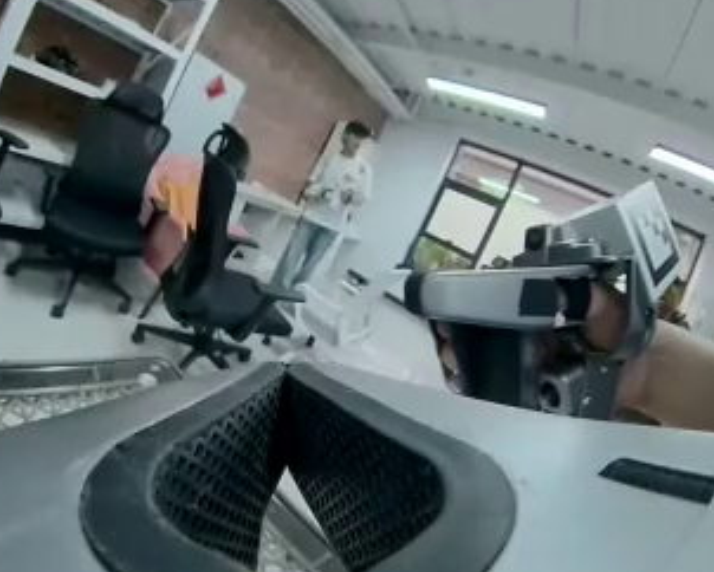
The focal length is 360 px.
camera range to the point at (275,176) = 3.66m
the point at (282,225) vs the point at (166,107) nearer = The point at (166,107)
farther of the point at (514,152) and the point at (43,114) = The point at (514,152)
